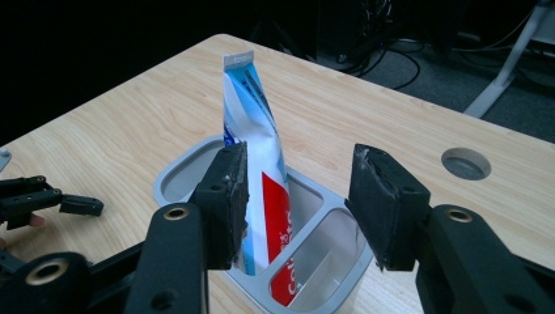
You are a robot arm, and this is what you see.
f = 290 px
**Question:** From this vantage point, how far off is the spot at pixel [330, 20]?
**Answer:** 1553 millimeters

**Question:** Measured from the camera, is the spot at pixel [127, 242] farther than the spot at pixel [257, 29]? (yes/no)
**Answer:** No

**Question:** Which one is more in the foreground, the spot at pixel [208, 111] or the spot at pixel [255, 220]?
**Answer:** The spot at pixel [255, 220]

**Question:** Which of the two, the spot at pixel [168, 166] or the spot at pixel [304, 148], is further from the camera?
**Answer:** The spot at pixel [304, 148]

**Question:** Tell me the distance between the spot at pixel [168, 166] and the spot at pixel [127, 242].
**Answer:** 148 millimeters

